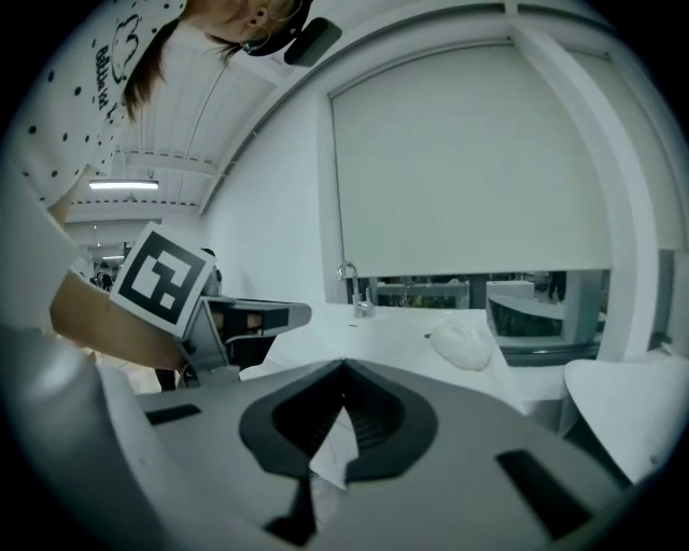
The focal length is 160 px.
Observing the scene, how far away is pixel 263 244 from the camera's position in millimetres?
1257

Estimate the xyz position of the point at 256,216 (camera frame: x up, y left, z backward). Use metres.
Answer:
(0.504, 0.802, -1.298)

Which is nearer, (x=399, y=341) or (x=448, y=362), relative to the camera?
(x=448, y=362)

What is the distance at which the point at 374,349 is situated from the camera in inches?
18.84

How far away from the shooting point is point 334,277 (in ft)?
3.32

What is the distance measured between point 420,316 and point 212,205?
3.28 metres

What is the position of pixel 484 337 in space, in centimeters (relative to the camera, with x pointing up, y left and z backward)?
(-15.5, -33.3, -30.5)

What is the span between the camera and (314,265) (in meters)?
0.96

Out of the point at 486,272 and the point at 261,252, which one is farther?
the point at 261,252

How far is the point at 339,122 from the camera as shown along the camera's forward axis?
3.210 feet

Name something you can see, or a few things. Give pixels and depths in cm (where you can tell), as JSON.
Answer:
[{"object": "white cloth", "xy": [463, 343], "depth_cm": 31.2}, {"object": "faucet", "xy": [354, 290]}]

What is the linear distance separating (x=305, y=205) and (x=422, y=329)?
0.94 m

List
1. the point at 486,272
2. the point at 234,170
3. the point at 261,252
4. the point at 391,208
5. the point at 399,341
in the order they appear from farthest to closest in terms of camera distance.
1. the point at 234,170
2. the point at 261,252
3. the point at 391,208
4. the point at 486,272
5. the point at 399,341

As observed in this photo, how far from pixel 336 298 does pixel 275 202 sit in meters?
0.87

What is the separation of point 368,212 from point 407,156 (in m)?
0.40

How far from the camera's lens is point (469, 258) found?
26.00 inches

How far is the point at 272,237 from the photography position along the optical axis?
3.833 feet

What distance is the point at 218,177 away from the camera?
1.74m
